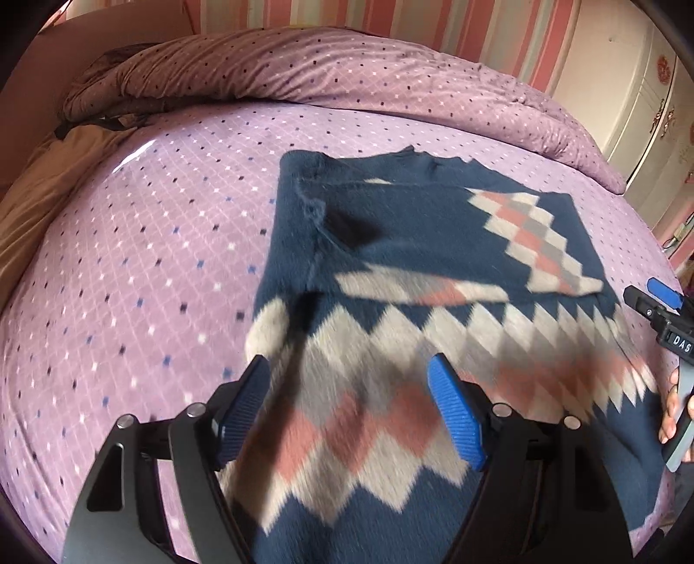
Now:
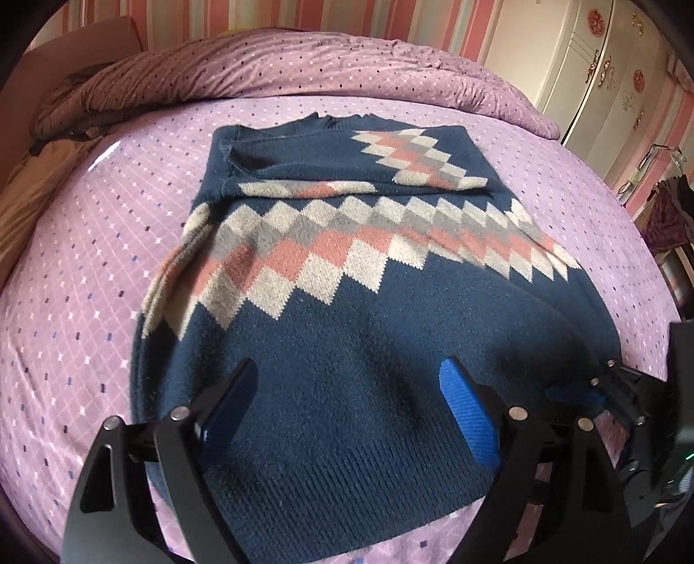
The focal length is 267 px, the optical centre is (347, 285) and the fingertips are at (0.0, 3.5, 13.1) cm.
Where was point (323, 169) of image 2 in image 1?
[450, 261]
